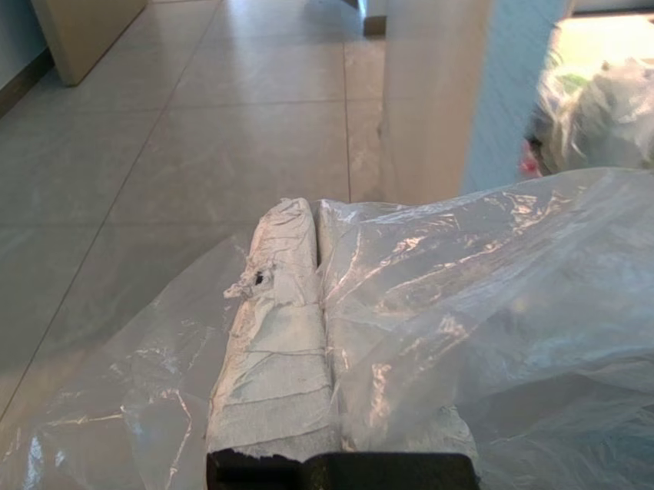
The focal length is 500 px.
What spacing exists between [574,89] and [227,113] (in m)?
0.970

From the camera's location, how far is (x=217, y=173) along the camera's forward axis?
1332mm

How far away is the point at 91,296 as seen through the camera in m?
0.998

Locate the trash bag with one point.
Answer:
(545, 305)

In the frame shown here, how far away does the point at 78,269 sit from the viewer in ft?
3.472

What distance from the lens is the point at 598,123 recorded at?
118.7 cm

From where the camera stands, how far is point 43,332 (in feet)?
3.044

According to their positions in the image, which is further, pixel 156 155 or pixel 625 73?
pixel 156 155

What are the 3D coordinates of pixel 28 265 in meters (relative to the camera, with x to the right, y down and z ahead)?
(-0.684, 0.047, 1.069)

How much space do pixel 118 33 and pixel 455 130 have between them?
2218 millimetres

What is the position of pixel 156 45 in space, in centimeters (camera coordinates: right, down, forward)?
(-73.7, -86.0, 207.2)

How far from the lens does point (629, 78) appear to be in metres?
1.168

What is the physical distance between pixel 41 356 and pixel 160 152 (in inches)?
28.42

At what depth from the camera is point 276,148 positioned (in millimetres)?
1412

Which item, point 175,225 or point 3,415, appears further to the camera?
point 175,225

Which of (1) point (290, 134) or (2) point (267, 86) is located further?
(2) point (267, 86)

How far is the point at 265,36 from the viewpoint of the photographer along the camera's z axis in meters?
2.085

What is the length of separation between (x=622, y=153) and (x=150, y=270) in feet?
3.504
